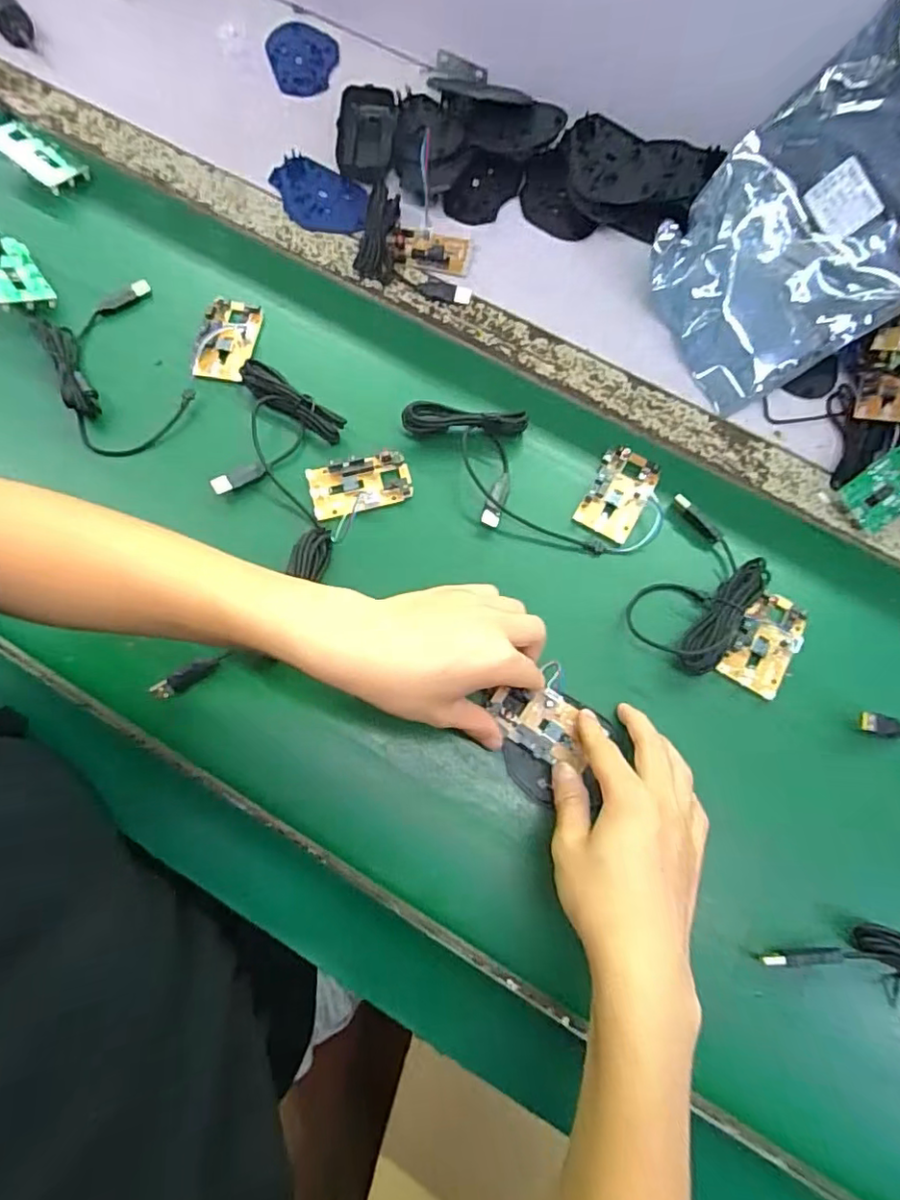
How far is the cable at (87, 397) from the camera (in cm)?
48.2
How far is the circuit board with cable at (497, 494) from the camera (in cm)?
46.5
